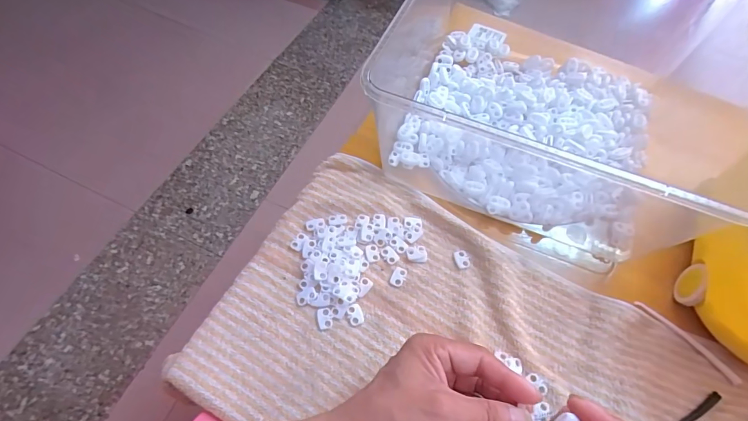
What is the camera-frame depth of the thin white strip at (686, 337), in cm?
35.4
